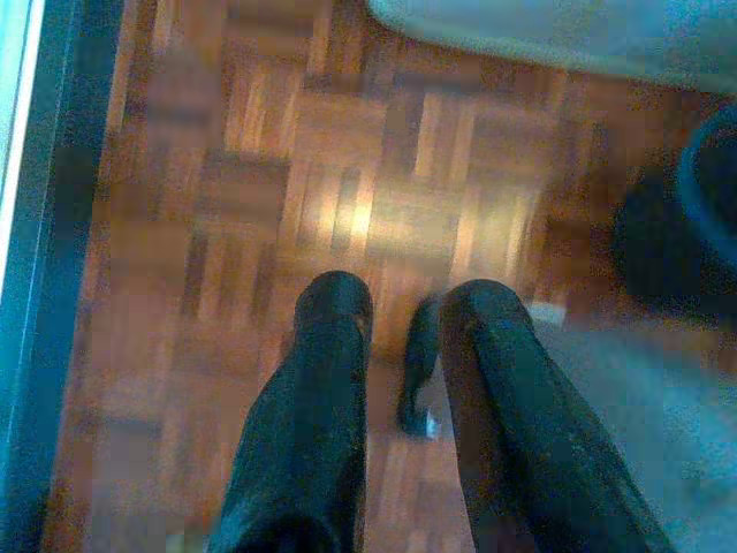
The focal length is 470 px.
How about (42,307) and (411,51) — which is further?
(411,51)

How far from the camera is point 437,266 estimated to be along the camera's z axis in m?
0.644

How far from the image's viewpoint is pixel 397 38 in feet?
2.121

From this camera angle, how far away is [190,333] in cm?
62.2

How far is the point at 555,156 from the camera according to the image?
26.00 inches

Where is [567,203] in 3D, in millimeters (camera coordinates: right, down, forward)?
(282, -104, 661)

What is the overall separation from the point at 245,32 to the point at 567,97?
0.464 metres

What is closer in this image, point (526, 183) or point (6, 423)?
point (6, 423)

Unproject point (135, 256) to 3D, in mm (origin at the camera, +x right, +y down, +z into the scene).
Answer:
(-317, -26, 620)

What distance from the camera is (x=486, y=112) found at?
65.5 cm

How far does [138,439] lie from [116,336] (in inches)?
5.54

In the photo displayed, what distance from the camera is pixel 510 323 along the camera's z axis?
7.6cm

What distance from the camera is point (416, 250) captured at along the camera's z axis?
0.643 meters

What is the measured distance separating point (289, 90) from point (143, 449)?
1.728 feet

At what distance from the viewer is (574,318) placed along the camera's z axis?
654 millimetres

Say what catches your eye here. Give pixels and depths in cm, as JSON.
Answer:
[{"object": "parquet floor", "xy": [232, 232], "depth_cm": 62.9}]

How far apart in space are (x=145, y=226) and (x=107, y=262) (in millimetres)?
69
